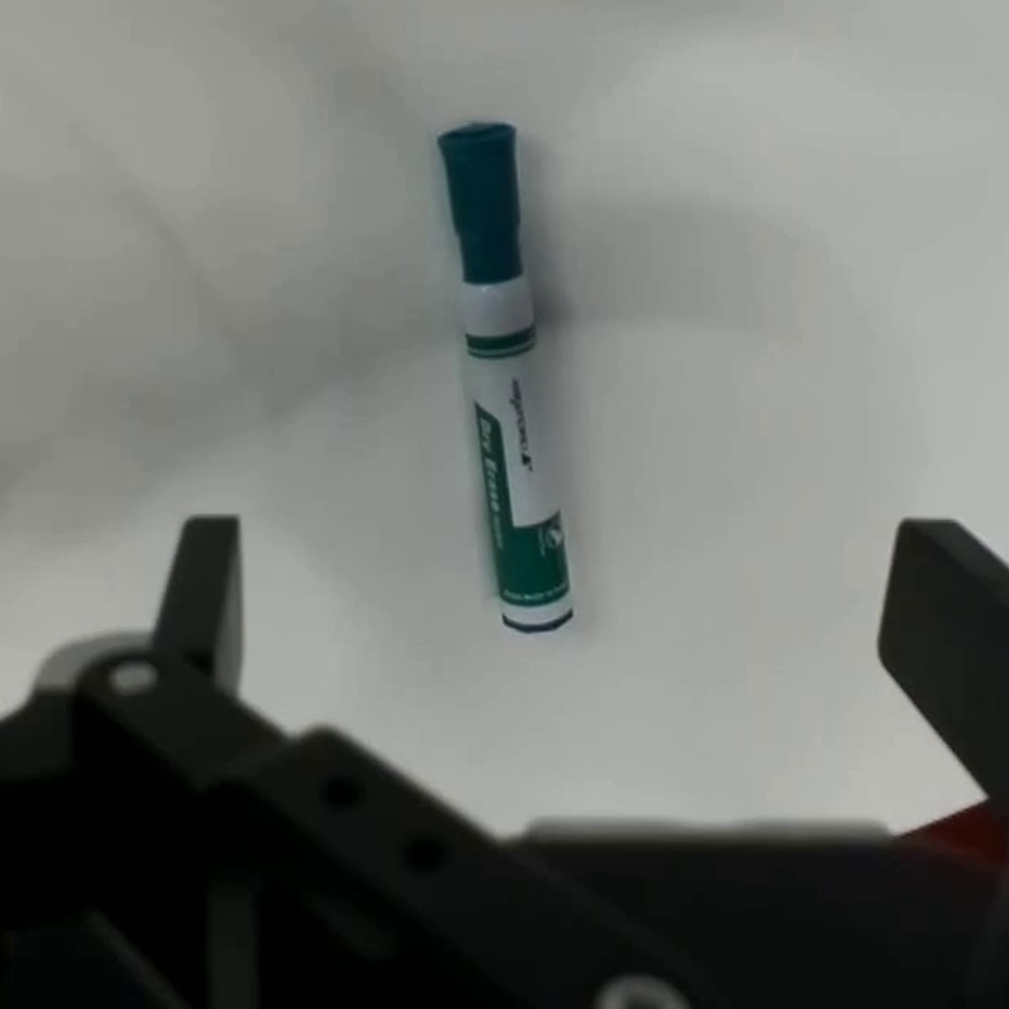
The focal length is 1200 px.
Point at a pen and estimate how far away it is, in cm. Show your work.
Pixel: (511, 392)
Edge pixels: (473, 124), (536, 633)
Apparent size = sqrt((536 - 473)^2 + (633 - 124)^2) = 513 px
Actual size ≈ 13.5 cm
Distance = focal length * actual size / apparent size = 1200 * 13.5 / 513 = 31.6 cm
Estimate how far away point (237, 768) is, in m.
0.094
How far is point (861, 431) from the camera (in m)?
0.307
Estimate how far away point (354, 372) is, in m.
0.313
